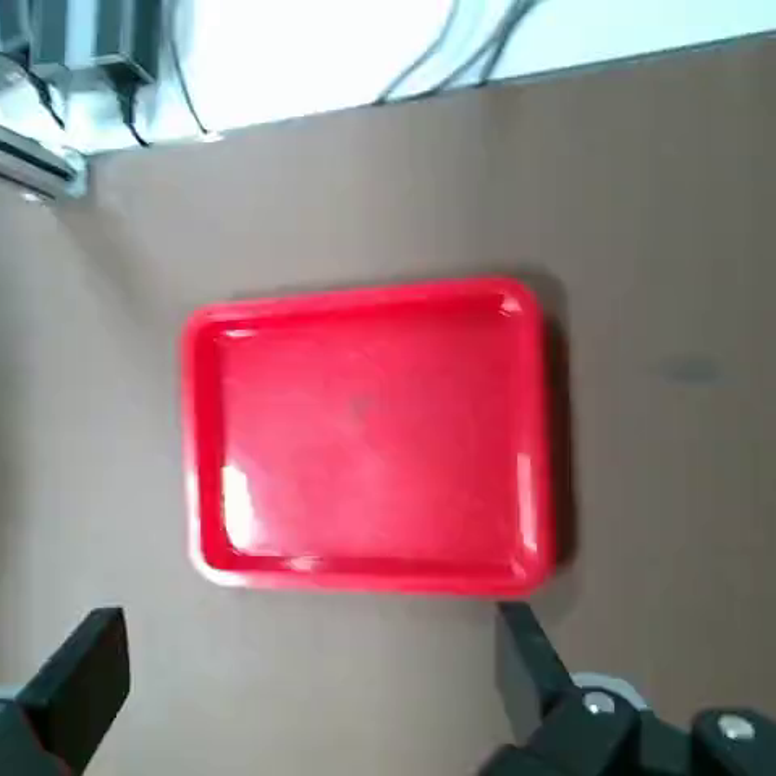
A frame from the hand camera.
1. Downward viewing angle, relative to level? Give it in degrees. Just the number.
76
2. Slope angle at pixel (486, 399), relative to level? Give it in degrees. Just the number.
1
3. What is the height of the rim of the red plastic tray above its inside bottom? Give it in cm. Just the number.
3
